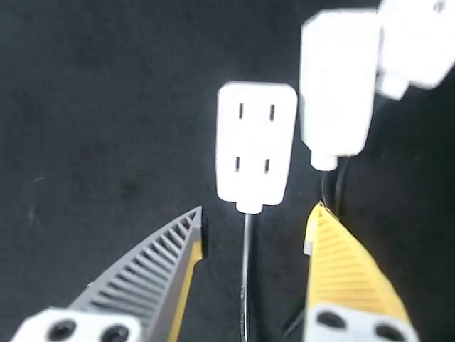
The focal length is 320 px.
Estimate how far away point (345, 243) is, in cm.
10.8
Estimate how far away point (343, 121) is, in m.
0.120
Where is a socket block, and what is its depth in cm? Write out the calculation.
Pixel: (256, 146)
Opposite edges: (252, 213), (258, 82)
Span in pixels = √((258 − 252)² + (213 − 82)²) = 131 px
Actual span ≈ 5.4 cm
Distance from the camera = focal length × actual span / span in pixels = 320 × 5.4 / 131 = 13.2 cm
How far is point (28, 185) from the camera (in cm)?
17.2
